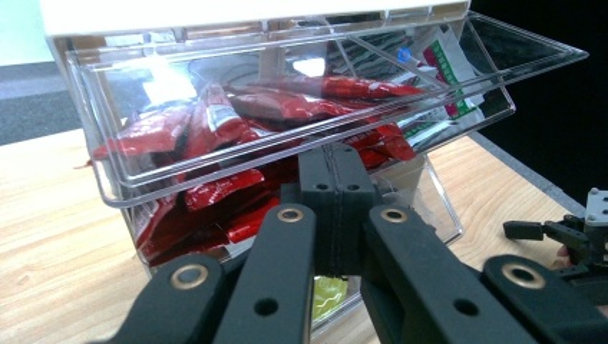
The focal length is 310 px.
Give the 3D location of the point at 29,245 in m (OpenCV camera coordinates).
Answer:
(-0.274, 0.073, 0.308)

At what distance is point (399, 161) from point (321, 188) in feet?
0.294

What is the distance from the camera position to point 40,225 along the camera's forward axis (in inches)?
12.73

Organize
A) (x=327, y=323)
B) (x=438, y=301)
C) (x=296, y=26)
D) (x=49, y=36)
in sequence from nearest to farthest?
(x=438, y=301)
(x=49, y=36)
(x=296, y=26)
(x=327, y=323)

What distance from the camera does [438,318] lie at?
4.8 cm

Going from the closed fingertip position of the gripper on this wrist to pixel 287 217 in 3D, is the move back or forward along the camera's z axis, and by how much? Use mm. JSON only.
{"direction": "back", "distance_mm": 33}

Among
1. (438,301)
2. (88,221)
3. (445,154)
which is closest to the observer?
(438,301)

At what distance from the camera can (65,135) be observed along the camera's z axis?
16.34 inches

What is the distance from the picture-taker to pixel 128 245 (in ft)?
1.066

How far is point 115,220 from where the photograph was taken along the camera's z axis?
0.341 m

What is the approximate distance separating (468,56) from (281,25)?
146 millimetres

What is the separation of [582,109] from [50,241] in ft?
4.906

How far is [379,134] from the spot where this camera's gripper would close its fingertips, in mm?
52

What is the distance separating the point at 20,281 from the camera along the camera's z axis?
285 mm

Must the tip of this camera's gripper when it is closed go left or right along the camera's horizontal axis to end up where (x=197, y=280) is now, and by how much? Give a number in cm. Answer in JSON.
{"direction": "left", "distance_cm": 3.1}

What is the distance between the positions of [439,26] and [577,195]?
1401mm

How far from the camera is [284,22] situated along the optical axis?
169 millimetres

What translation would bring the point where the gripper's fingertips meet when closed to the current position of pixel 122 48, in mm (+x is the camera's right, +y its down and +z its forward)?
(-90, -57, 25)

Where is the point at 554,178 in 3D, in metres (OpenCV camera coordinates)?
(1.021, 0.025, 1.260)

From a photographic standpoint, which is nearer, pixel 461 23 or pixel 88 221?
pixel 461 23

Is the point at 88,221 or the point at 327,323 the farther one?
the point at 88,221

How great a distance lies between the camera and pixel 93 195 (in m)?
0.358

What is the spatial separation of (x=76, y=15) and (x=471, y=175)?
1.675ft

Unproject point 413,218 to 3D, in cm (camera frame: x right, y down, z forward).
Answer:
(2.7, 1.1, 7.7)

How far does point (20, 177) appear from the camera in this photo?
0.360 meters

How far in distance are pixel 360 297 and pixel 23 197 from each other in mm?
376
